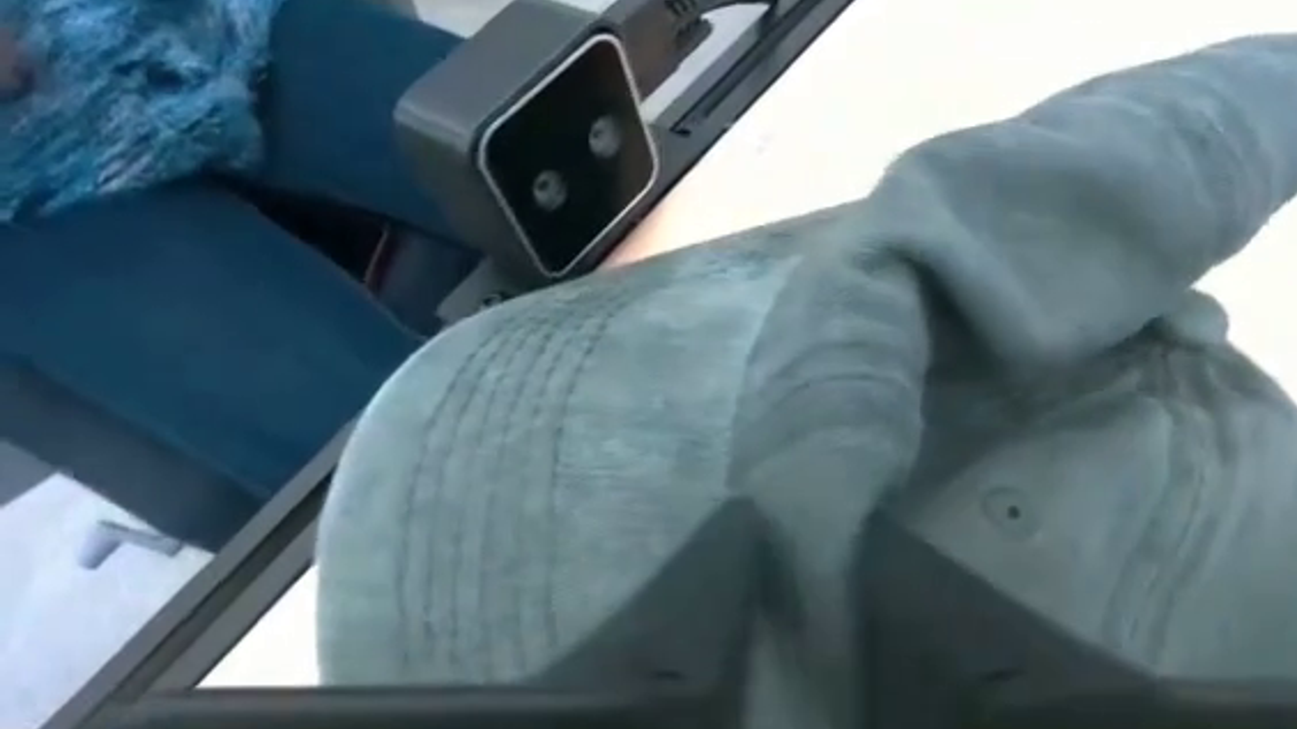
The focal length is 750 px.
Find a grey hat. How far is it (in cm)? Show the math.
Pixel: (944, 355)
Edge pixels: (320, 588), (1265, 377)
Size in the image = √((1265 - 320)² + (588 - 377)²) = 968 px
True size ≈ 16.8 cm
Depth = focal length · true size / size in the image = 750 · 16.8 / 968 = 13.0 cm
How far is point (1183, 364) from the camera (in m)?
0.132
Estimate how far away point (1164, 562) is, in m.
0.120
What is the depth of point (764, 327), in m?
0.116
